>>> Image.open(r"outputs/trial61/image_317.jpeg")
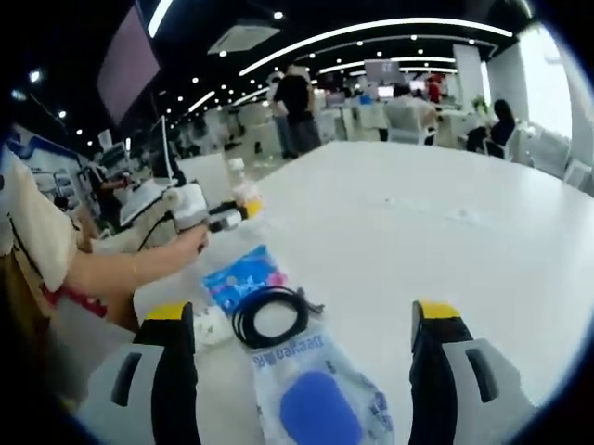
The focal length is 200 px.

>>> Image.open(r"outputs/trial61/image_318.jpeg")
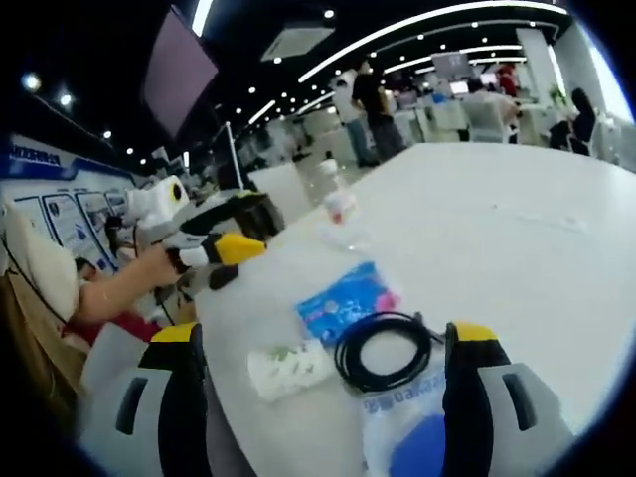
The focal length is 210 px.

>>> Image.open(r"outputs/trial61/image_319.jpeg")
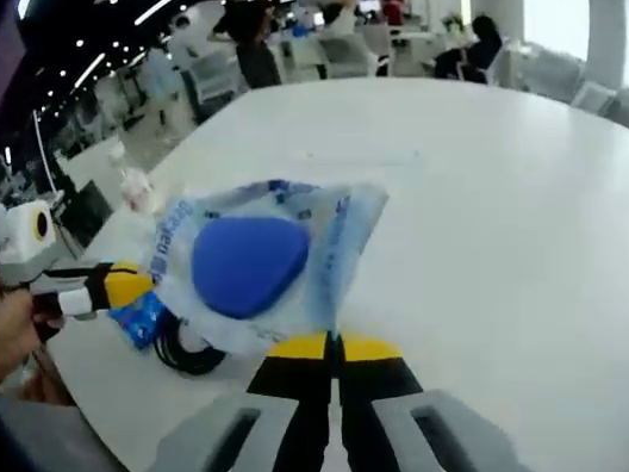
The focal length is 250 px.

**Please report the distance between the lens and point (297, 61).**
Approximately 159.7 inches.

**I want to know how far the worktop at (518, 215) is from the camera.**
Approximately 10.5 inches.

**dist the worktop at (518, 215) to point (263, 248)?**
Approximately 13.2 inches.

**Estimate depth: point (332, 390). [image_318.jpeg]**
Approximately 7.5 inches.

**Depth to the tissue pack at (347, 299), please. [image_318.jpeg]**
Approximately 11.1 inches.

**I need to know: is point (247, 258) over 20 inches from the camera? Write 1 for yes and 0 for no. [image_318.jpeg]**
0

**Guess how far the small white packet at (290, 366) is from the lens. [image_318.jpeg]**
Approximately 7.2 inches.

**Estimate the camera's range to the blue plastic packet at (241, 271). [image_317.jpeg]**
Approximately 12.4 inches.

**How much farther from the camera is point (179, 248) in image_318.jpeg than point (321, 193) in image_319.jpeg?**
1.1 inches.

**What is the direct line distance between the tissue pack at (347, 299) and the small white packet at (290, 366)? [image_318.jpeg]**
Approximately 5.0 inches.

